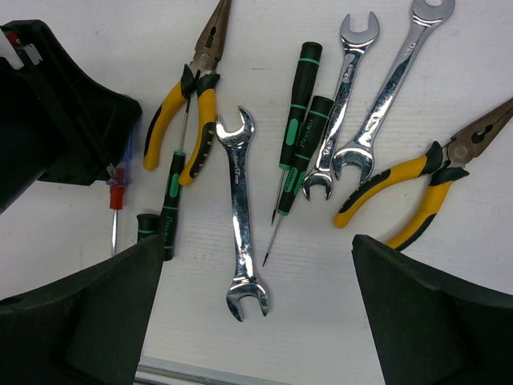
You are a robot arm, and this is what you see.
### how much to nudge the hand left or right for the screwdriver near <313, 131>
Right 1.7 inches

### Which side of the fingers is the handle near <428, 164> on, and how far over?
Right 4.9 inches

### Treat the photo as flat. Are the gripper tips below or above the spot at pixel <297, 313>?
Above

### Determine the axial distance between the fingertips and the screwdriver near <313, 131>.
4.5 inches

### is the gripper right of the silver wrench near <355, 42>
No

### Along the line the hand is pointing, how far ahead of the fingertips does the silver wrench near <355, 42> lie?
6.5 inches

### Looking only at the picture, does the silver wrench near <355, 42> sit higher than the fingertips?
Yes

